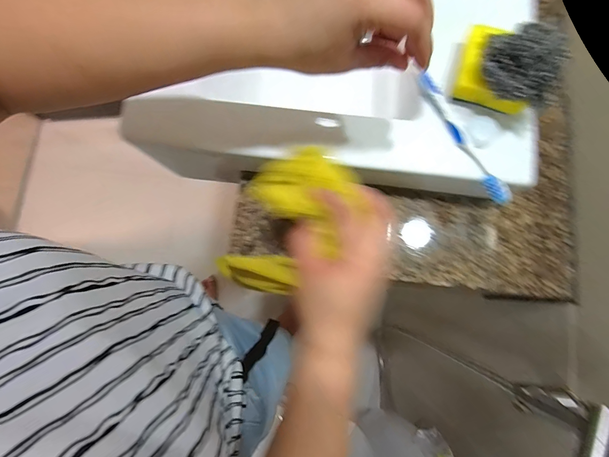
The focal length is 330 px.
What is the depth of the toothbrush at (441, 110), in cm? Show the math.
Edges: (417, 73), (506, 203)
Physical size parallel to the image plane ~ 16.9 cm
Size in the image = sqrt((506 - 417)**2 + (203 - 73)**2) = 158 px
Distance from the camera = focal length * physical size / size in the image = 330 * 16.9 / 158 = 35.3 cm
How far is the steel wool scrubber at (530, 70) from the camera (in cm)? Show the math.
Edges: (483, 56), (569, 56)
Physical size parallel to the image plane ~ 8.0 cm
Size in the image = 569 - 483 = 86 px
Distance from the camera = focal length * physical size / size in the image = 330 * 8.0 / 86 = 30.7 cm
